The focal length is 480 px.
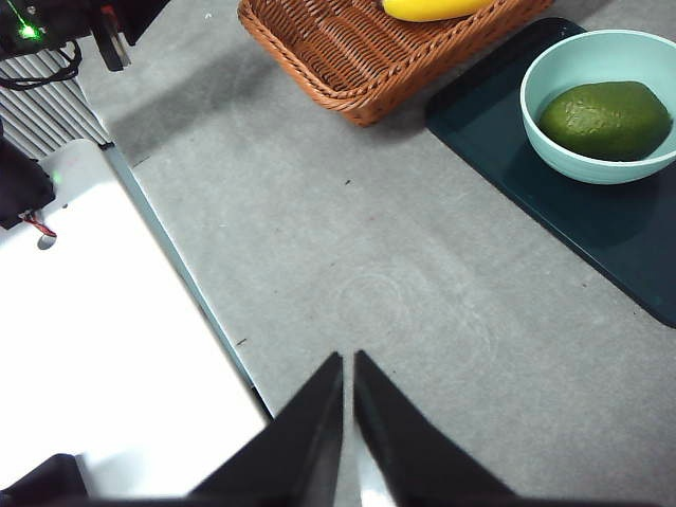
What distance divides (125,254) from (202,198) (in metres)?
0.08

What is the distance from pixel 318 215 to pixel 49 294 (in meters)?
0.25

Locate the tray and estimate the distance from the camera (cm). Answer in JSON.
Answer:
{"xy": [591, 234], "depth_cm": 33.6}

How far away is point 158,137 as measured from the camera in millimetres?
482

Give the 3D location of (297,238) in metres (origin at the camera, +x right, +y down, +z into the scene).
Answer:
(-0.033, -0.012, 0.394)

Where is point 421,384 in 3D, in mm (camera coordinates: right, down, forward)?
(56, 89, 322)

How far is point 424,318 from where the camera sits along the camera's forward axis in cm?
34.1

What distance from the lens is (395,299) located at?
352 mm

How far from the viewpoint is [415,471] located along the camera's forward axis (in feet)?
0.23

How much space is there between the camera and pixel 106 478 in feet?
1.11

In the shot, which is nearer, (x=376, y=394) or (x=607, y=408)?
(x=376, y=394)

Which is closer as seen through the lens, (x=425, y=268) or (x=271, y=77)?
(x=425, y=268)

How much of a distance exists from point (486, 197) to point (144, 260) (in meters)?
0.29

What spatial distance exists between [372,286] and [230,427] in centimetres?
14.3

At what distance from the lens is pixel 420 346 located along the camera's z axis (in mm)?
333

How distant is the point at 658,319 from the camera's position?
0.30m

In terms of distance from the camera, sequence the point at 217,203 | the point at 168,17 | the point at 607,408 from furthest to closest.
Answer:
the point at 168,17, the point at 217,203, the point at 607,408

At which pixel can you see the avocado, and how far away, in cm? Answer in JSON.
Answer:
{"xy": [607, 119], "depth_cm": 32.1}

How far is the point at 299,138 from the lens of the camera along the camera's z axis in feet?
1.45

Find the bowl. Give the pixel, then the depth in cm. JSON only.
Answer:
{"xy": [549, 79], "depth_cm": 35.6}
